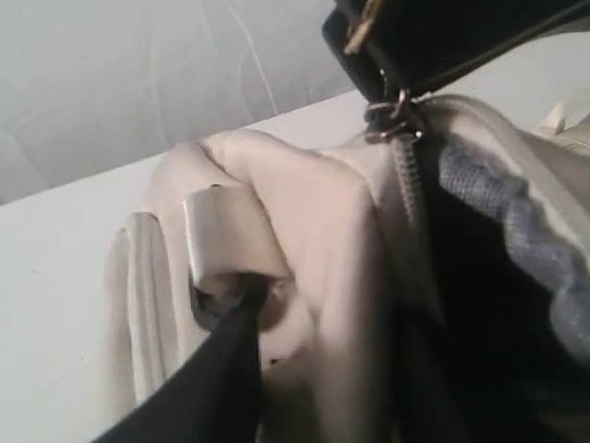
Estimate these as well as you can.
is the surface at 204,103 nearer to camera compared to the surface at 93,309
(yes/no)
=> No.
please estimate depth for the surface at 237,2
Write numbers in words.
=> Six hundred fifty-four millimetres.
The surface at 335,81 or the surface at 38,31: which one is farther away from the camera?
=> The surface at 335,81.
